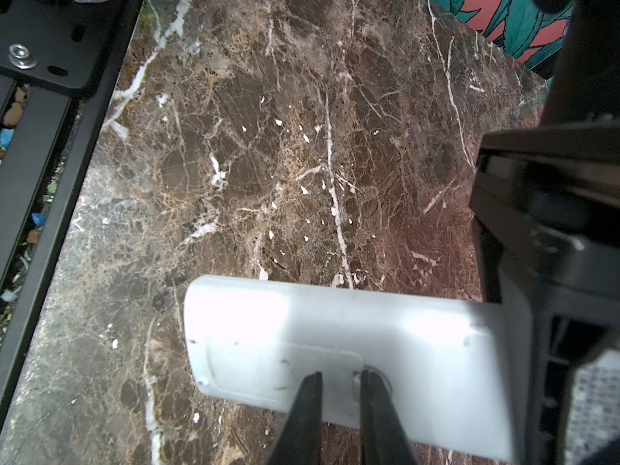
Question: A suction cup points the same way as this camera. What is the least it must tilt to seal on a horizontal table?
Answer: approx. 27 deg

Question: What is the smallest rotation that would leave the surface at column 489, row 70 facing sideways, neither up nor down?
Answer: approx. 90 deg

